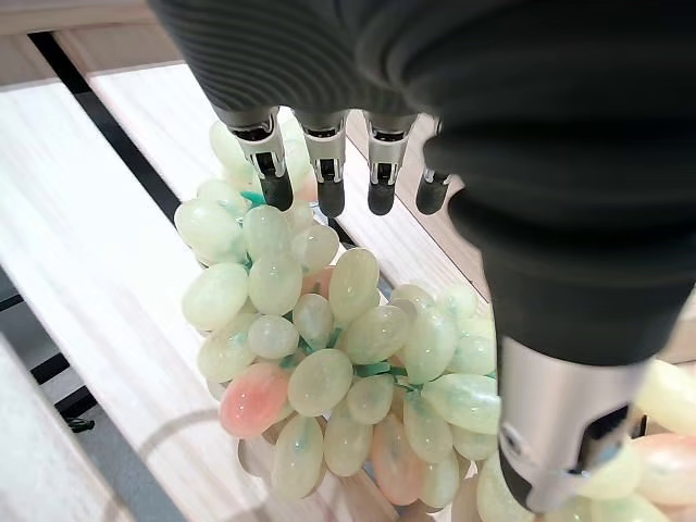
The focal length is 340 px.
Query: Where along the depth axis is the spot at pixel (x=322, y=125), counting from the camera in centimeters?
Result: 11.5 centimetres.
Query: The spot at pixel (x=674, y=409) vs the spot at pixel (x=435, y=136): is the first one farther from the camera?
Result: Yes.
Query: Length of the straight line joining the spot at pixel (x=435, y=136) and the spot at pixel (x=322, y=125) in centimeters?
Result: 6.9 centimetres.
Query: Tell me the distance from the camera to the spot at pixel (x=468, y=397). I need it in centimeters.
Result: 12.3 centimetres.
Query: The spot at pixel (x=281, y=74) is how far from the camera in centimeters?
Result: 7.0 centimetres.
